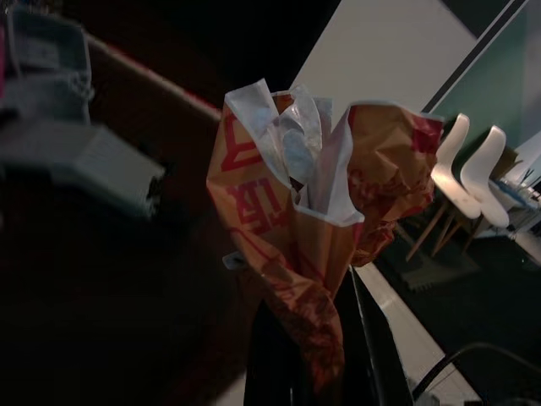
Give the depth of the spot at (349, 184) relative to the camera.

0.076 metres

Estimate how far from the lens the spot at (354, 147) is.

0.075 metres

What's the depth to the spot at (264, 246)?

0.069 metres

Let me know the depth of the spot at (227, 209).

0.073 metres

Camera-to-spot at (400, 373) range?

0.064 metres

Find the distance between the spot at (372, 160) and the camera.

0.074 metres

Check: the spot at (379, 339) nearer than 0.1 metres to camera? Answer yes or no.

yes

